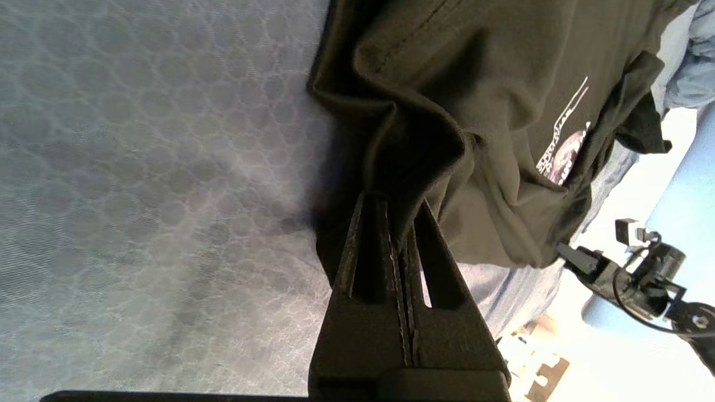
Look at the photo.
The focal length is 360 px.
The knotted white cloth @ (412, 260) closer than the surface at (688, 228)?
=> There isn't a knotted white cloth in this view.
farther from camera: the surface at (579, 39) or the surface at (93, 68)?
=> The surface at (579, 39)
Quick check: how far is the surface at (504, 156) from the surface at (185, 152)?
=> 17.8 cm
is there a black cloth here
=> Yep
